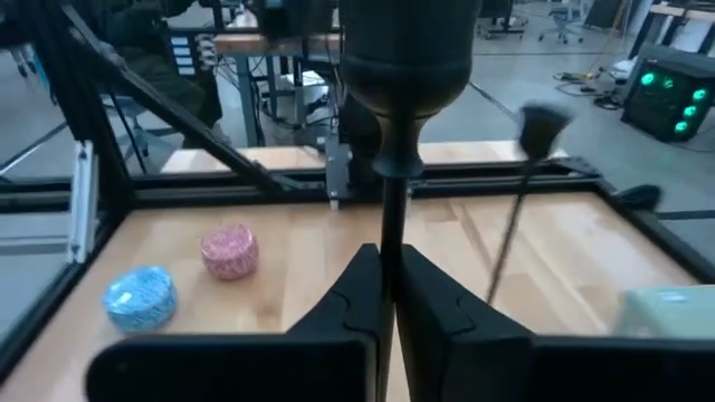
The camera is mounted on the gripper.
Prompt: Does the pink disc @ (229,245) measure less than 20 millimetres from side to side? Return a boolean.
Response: False

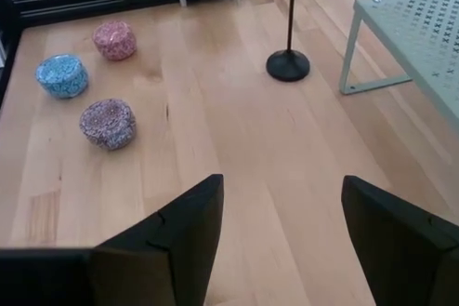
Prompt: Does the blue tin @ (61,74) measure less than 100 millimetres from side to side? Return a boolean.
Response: True

